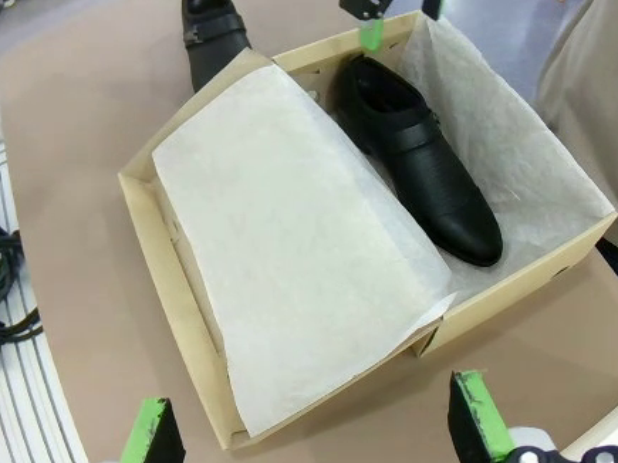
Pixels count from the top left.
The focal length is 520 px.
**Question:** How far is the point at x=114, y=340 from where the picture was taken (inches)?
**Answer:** Somewhere near 20.9 in.

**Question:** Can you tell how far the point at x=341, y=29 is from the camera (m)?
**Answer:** Estimated at 0.696 m.

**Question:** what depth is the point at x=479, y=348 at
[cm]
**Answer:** The camera is 45.7 cm from the point at x=479, y=348.

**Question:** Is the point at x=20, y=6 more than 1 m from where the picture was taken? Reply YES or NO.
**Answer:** YES

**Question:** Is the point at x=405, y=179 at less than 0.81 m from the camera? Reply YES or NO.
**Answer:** YES

